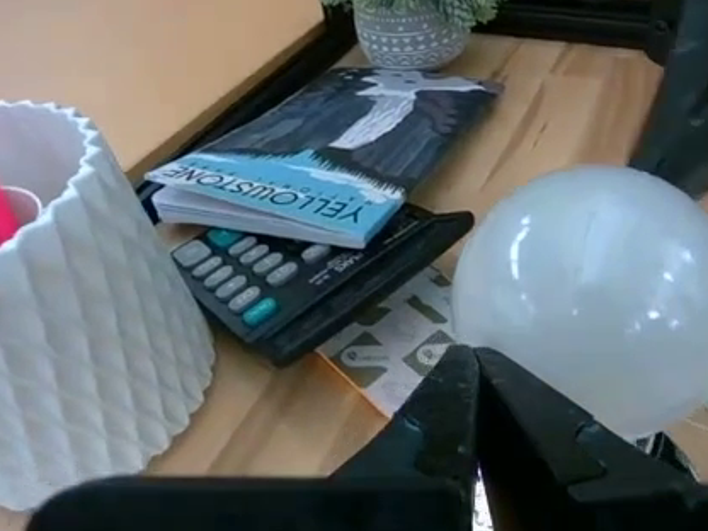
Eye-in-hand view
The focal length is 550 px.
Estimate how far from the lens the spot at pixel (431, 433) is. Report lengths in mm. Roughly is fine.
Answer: It's 68 mm away.
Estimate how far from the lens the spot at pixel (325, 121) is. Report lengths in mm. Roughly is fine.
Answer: It's 387 mm away.
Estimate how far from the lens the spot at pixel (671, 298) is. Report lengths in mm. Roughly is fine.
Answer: It's 100 mm away.
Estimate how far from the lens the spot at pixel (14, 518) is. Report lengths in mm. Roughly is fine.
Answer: It's 234 mm away.
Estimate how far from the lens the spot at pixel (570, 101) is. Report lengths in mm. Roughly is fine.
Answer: It's 395 mm away.
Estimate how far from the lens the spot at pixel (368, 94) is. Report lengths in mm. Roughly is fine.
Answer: It's 415 mm away.
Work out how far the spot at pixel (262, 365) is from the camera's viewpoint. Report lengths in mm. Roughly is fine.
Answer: Close to 268 mm.
